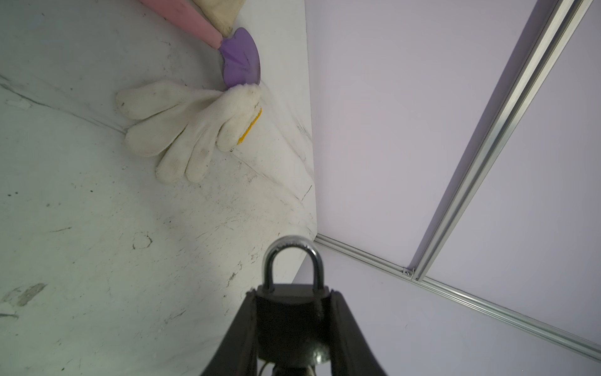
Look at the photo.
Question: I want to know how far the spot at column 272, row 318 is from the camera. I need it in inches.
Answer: 3.5 in

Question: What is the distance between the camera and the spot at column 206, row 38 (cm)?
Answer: 22.1 cm

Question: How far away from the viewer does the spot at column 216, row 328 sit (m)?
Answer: 0.413 m

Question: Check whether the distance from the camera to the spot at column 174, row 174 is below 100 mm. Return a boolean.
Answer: false

